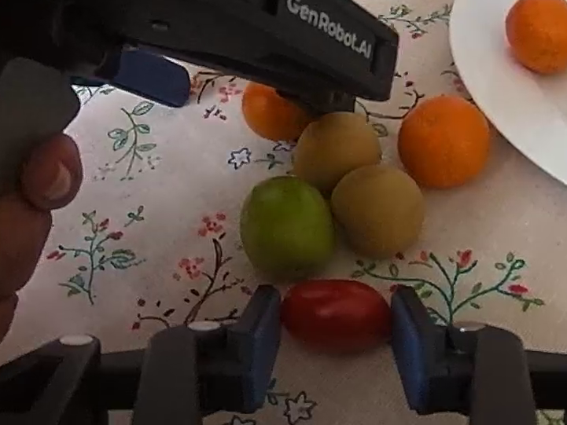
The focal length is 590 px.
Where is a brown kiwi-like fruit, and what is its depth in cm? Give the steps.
Position in the image: (377, 203)
Endpoints: (362, 167), (398, 252)
Apparent size = √((398 - 362)² + (252 - 167)²) = 92 px
True size ≈ 2.8 cm
Depth = focal length · true size / apparent size = 590 · 2.8 / 92 = 18.0 cm
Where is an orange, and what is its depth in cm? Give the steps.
Position in the image: (443, 136)
Endpoints: (443, 96), (443, 188)
Apparent size = 188 - 96 = 92 px
True size ≈ 3.1 cm
Depth = focal length · true size / apparent size = 590 · 3.1 / 92 = 19.9 cm
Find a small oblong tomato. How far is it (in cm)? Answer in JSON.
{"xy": [338, 316], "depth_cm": 13.6}
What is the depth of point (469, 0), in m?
0.249
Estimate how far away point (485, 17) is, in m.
0.242
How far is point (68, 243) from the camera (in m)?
0.211
